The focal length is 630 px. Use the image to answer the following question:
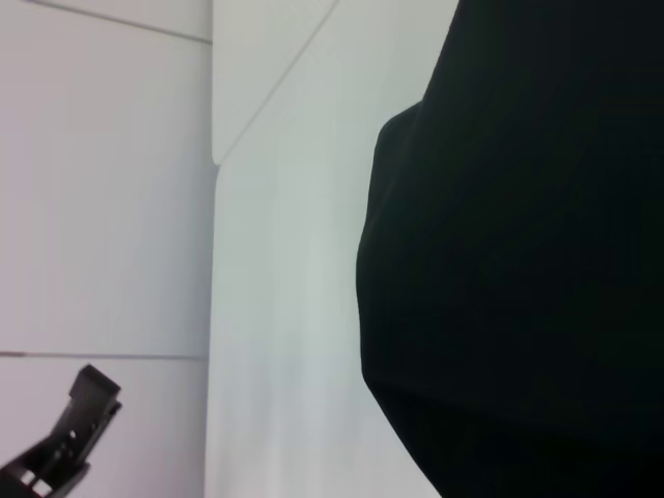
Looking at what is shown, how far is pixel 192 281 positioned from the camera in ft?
2.44

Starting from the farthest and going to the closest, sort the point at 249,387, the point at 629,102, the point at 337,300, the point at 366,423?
the point at 249,387, the point at 337,300, the point at 366,423, the point at 629,102

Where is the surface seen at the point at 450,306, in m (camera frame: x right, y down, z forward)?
(0.052, 0.026, 0.292)

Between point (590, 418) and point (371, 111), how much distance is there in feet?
0.76

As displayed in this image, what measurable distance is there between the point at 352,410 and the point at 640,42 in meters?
0.25

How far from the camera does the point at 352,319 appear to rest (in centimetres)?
38.3

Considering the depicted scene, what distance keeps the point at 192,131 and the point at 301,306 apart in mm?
398

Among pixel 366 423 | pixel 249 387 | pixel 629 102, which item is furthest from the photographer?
pixel 249 387

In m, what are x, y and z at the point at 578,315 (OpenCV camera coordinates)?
(0.086, 0.023, 0.226)

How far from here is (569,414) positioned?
0.738 feet

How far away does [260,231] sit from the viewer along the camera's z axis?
56.0cm

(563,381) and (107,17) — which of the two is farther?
(107,17)

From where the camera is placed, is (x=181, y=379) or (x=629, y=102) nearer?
(x=629, y=102)

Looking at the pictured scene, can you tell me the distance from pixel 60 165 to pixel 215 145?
0.17 meters

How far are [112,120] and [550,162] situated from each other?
2.007ft

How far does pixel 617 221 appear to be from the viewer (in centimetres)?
21.4

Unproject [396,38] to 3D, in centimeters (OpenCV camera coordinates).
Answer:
(3.4, -12.3, 36.6)

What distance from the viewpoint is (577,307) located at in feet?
0.74

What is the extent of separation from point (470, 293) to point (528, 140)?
71mm

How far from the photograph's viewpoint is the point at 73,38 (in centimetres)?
73.2

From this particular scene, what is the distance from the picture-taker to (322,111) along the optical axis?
1.501 ft

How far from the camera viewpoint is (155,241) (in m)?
0.73
